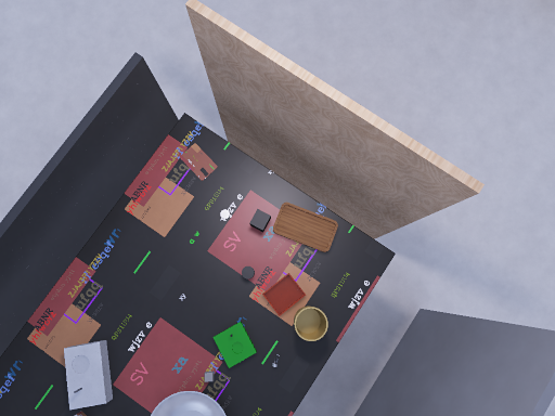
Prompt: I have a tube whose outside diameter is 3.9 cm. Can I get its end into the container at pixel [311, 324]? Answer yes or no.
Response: Yes.

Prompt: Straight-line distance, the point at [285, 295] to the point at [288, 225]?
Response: ~16.7 cm.

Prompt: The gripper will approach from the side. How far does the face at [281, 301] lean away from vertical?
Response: ~89°.

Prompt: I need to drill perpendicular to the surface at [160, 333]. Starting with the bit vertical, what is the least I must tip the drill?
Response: ~0°.

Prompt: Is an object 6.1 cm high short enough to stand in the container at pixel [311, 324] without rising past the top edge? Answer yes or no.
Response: Yes.

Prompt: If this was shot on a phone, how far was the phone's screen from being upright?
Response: ~81°.

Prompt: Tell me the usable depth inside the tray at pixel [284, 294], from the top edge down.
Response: ~1.1 cm.

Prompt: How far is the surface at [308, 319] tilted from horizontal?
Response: ~0°.

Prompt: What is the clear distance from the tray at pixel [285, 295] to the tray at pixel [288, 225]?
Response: ~7.7 cm.

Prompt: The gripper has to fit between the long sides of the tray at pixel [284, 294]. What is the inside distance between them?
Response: ~6.1 cm.

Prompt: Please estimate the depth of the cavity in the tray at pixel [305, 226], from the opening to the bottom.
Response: ~0.8 cm.

